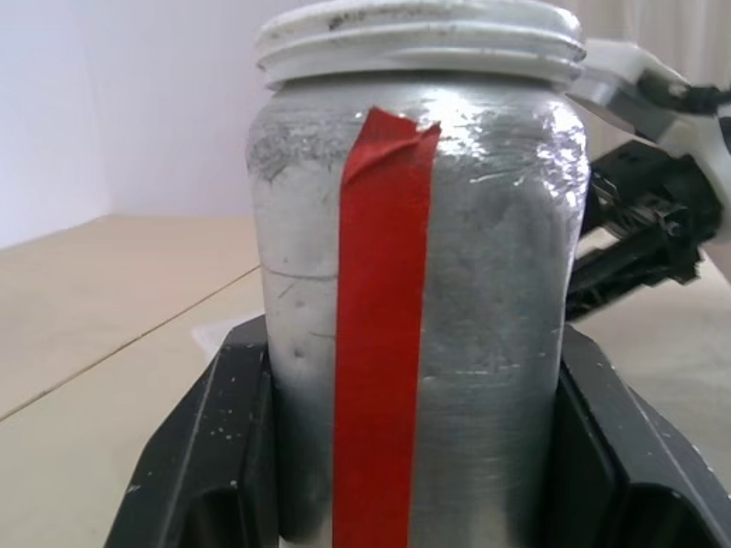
Between point 539,75 and point 666,160, what's the distance?
A) 0.349 metres
B) 0.187 metres
C) 0.100 metres
Answer: B)
Is point 666,160 more in the foreground than point 341,245?
A) Yes
B) No
Answer: B)
How far is point 539,75 from me, looking through this camera?
A) 0.032 metres
B) 0.023 metres
C) 0.046 metres
D) 0.064 metres
Answer: D)
